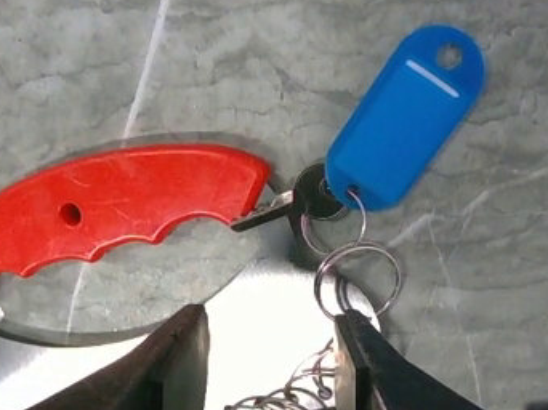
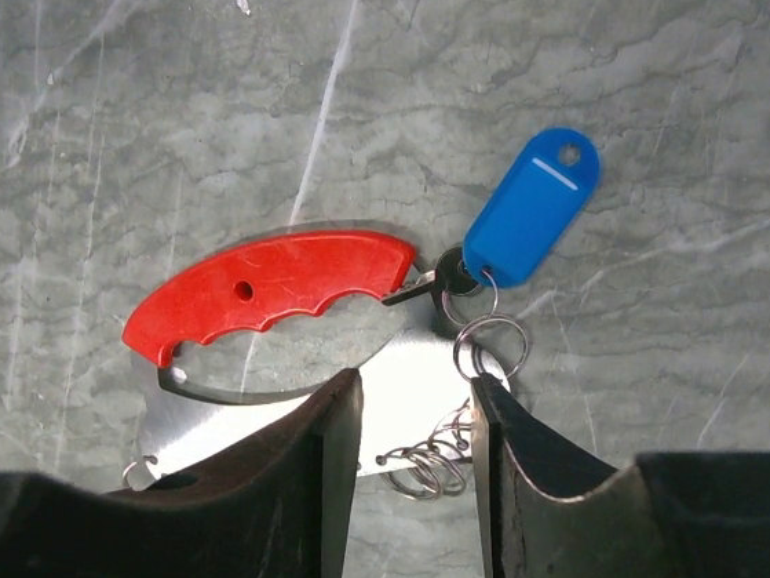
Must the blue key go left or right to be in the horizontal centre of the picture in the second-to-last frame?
Left.
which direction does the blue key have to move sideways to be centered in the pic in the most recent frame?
Left.
